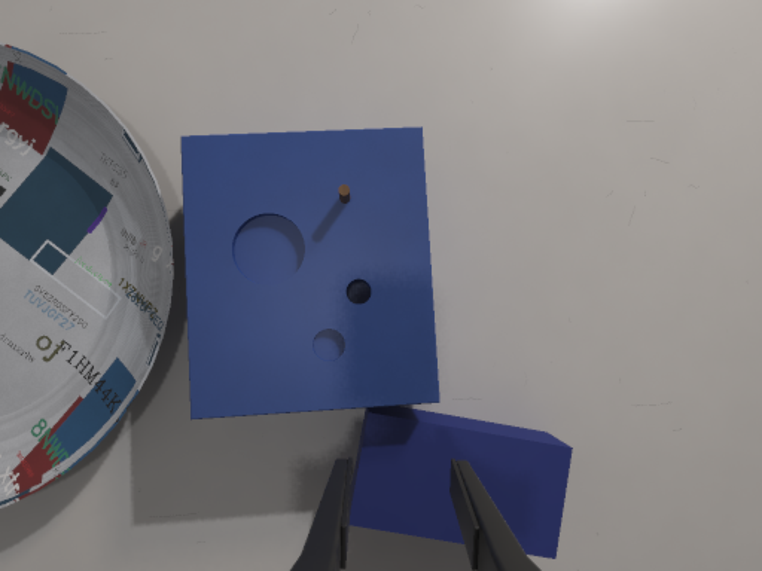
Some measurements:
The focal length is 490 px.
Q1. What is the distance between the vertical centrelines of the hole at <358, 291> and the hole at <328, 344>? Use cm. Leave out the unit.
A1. 2.5

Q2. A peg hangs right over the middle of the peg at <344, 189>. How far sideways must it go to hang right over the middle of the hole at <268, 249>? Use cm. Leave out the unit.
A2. 3.8

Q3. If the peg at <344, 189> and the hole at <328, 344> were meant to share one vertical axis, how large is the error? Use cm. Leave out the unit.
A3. 6.1

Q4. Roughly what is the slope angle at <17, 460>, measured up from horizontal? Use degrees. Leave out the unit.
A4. 27

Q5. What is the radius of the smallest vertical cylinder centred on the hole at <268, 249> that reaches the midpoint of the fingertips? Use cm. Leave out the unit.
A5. 9.1

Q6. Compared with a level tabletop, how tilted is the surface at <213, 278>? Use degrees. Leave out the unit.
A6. 0

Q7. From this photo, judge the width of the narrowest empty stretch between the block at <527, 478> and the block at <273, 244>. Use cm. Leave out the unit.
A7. 0.5

